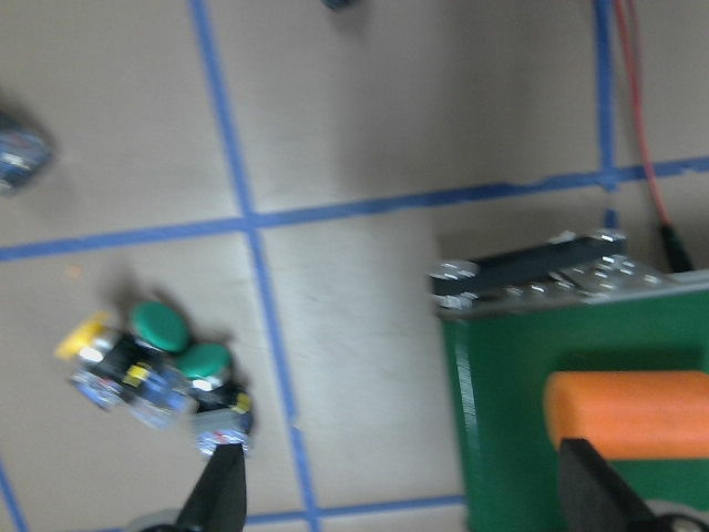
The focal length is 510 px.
If the robot pushed the orange plastic cylinder at <636, 415> sideways toward the green button at <156, 321>, would it push to the right or left, as seen by the camera?
Answer:
Left.
If you had to nudge the green button at <156, 321> out of the gripper's reach, which direction, left or right, in the camera frame would you nudge it?
Answer:
Left.
If this image were a map with north pointing down, which of the orange plastic cylinder at <636, 415> or the green button at <156, 321> would lie further north?
Answer:
The orange plastic cylinder.
